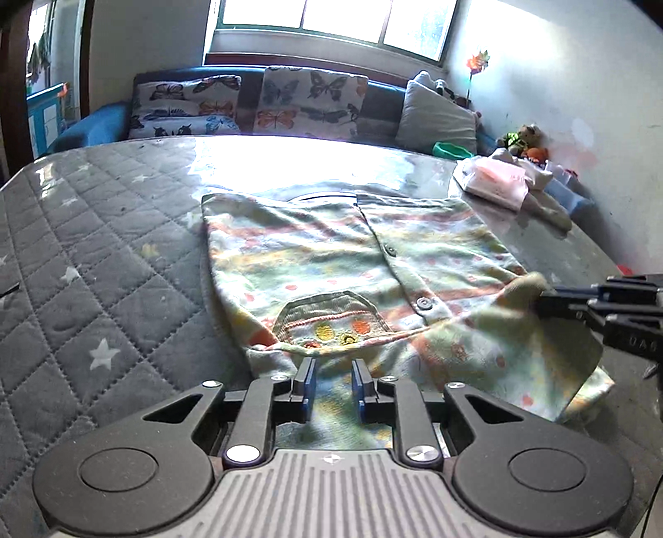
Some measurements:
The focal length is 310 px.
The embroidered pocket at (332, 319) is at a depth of 21.4 cm.
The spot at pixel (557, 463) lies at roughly 4.6 cm from the camera.
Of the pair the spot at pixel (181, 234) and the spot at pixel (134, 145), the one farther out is the spot at pixel (134, 145).
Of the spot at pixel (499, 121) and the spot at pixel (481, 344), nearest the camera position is the spot at pixel (481, 344).
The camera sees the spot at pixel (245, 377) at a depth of 17.2 cm.
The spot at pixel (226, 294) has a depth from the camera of 19.6 cm.
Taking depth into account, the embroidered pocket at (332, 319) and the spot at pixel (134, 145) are 47.7 cm apart.
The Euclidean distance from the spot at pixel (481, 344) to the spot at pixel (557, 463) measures 16.0 cm.
